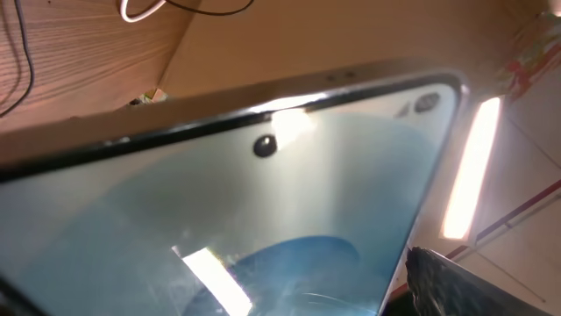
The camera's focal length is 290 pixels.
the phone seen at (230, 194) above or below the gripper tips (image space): Above.
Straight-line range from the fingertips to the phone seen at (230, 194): 4 cm.
